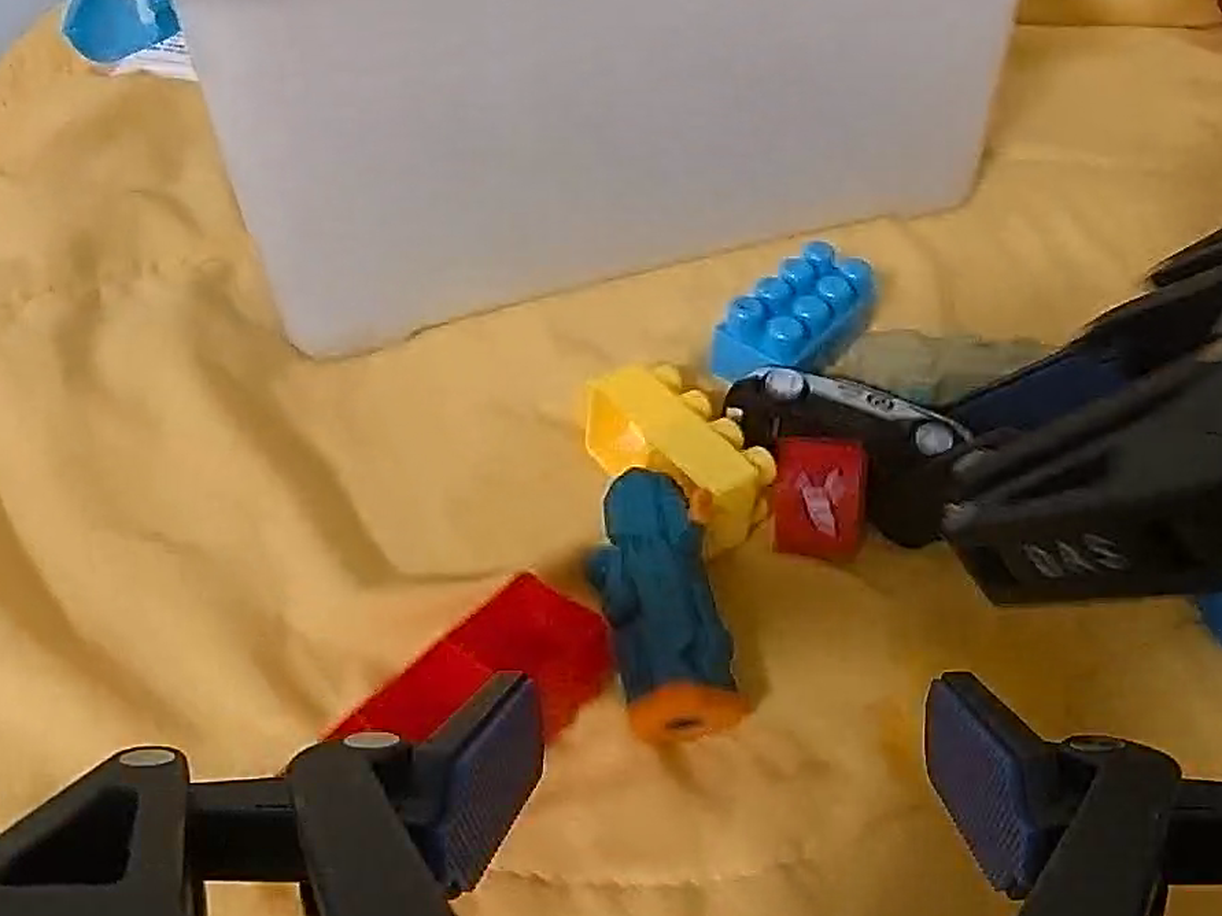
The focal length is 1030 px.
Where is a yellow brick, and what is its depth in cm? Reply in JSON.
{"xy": [674, 434], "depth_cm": 24.1}
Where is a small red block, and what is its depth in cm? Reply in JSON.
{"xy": [815, 497], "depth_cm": 23.7}
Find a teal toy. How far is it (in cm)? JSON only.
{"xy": [667, 601], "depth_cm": 21.5}
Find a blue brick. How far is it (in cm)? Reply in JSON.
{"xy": [797, 307], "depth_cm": 26.8}
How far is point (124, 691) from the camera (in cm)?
19.8
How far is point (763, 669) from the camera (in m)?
0.224
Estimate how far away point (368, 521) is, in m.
0.245
